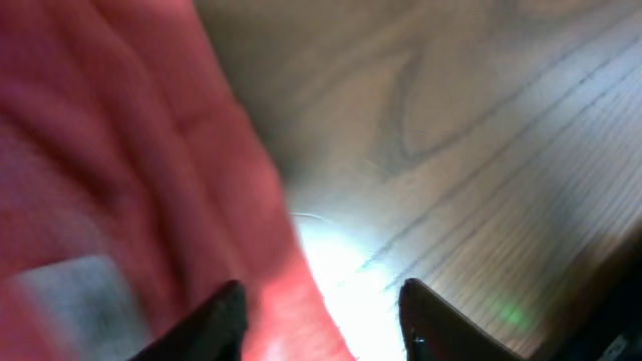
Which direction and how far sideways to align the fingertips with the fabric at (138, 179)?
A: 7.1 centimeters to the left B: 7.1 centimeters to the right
A
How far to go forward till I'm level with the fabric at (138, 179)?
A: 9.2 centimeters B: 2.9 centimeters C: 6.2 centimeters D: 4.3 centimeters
D
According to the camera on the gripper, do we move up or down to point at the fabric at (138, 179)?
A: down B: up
B
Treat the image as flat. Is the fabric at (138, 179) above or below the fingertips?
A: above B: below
A
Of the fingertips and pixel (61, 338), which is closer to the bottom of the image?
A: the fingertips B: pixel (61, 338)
B
